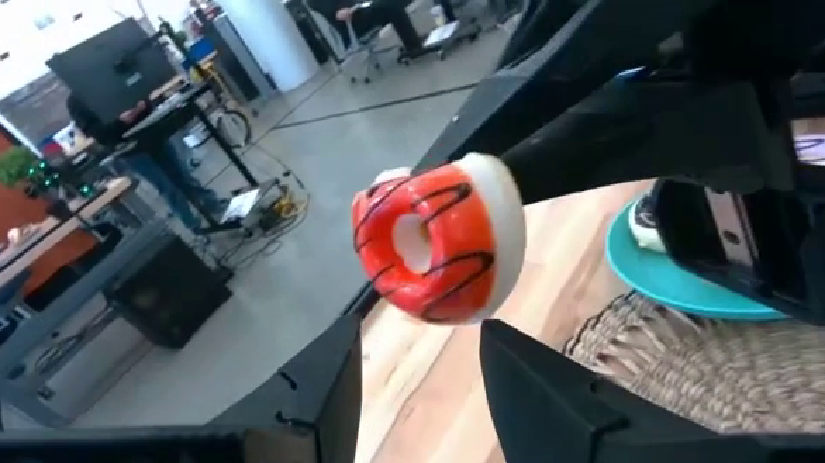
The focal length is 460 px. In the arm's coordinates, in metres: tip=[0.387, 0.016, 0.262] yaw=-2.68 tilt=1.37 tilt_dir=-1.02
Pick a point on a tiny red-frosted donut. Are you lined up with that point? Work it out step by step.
Tiny red-frosted donut: at (439, 242)
Spot straight below the gripper: (427, 337)
Offset right in the picture ≈ 0.012 m
Offset up in the picture ≈ -0.001 m
Picture right, in the arm's axes = (cos(yaw), sin(yaw)) = (cos(-2.68), sin(-2.68)) = (-0.895, -0.445)
Picture up, in the arm's axes = (-sin(yaw), cos(yaw)) = (0.445, -0.895)
Move = offset right × picture right + offset up × picture up = 0.012 × (-0.895, -0.445) + (-0.001) × (0.445, -0.895) = (-0.011, -0.004) m
Target = tip + move = (0.387, 0.016) + (-0.011, -0.004) = (0.376, 0.012) m
Length of the move = √((-0.011)² + (-0.004)²) = 0.012 m
Lined up (within 0.02 m)? 0.012 < 0.02, so yes
